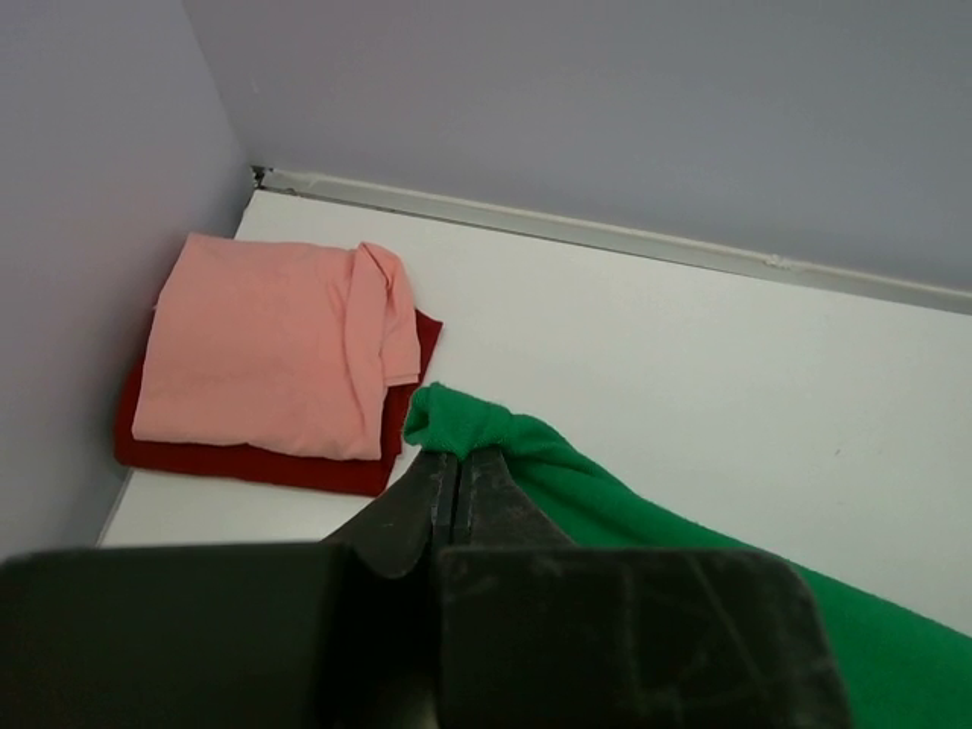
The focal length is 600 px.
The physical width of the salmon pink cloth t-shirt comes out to 9.1 inches.
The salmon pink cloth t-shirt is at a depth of 20.8 inches.
